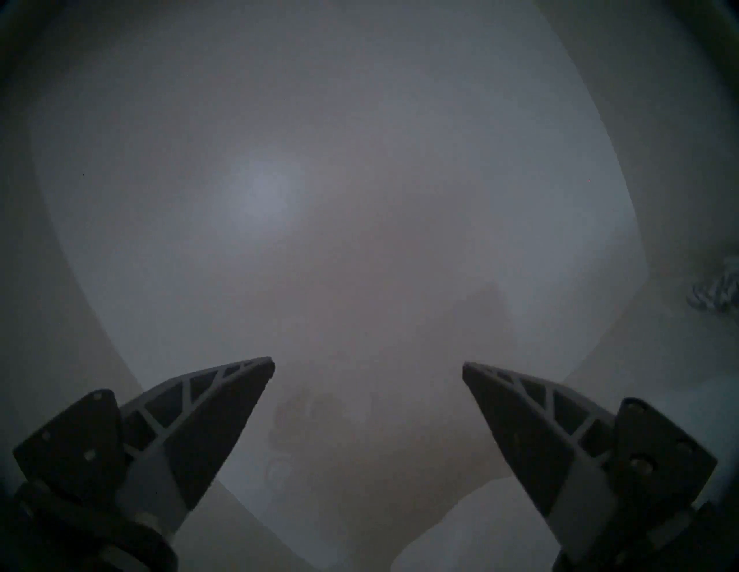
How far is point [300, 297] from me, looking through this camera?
32.5cm.
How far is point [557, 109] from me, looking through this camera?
46.3cm.
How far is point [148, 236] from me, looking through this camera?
27.1cm.
